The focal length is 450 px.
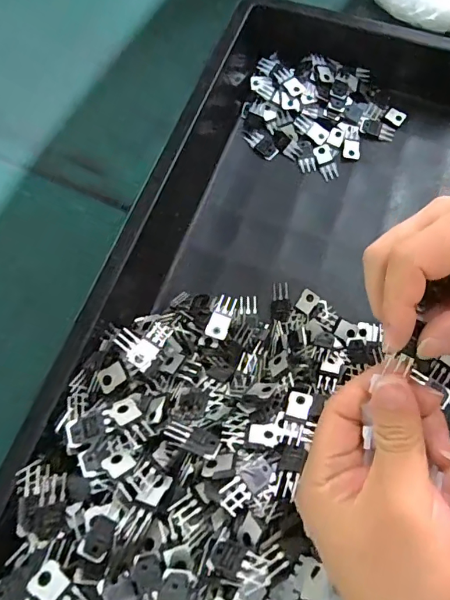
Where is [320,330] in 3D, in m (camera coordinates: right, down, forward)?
(0.082, 0.021, 0.369)

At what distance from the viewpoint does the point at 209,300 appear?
389mm

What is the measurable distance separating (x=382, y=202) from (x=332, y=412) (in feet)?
0.739

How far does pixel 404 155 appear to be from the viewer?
39.0cm

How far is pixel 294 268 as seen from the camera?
389 millimetres

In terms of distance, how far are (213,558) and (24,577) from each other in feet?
0.377

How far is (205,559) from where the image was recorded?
0.995 ft

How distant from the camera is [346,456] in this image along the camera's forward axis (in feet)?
0.745

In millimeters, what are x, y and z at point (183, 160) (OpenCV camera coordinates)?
(-34, -139, 442)

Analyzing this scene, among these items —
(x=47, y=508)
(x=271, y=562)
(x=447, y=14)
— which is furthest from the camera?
(x=447, y=14)

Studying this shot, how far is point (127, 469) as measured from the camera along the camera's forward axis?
1.035 ft

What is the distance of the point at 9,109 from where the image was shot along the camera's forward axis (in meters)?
0.509

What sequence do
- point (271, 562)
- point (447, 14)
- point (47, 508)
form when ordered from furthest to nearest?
point (447, 14), point (47, 508), point (271, 562)

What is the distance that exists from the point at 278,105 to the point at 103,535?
1.134 ft

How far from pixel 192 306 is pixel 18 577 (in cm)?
18.4

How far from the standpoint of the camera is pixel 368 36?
0.360 m

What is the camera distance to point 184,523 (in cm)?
30.7

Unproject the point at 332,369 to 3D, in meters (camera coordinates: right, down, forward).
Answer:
(0.086, 0.048, 0.348)

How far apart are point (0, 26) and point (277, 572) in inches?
24.13

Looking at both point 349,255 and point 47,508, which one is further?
point 349,255

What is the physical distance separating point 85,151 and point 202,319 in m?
0.209

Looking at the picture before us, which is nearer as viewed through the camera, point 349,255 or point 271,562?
point 271,562

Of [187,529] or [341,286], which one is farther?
[341,286]
